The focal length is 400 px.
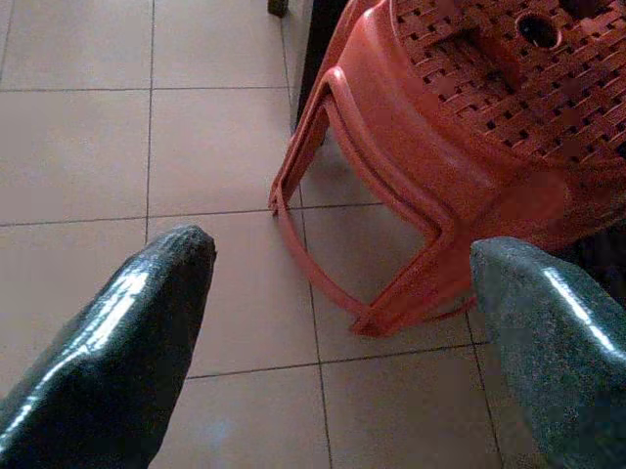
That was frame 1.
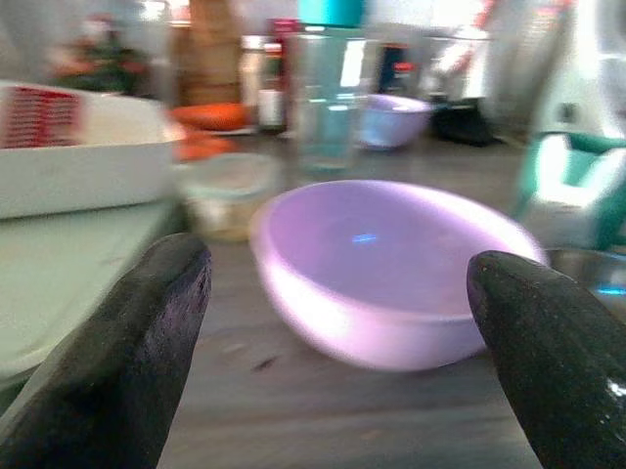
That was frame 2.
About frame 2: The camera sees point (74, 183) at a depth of 27.9 centimetres.
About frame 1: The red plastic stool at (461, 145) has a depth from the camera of 29.4 centimetres.
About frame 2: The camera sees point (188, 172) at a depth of 31.7 centimetres.
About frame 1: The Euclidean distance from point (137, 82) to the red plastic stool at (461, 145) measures 79.7 centimetres.
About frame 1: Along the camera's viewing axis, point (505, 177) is 29.0 centimetres out.
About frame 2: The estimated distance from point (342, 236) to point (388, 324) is 10.4 centimetres.
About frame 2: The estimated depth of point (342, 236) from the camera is 25.1 centimetres.
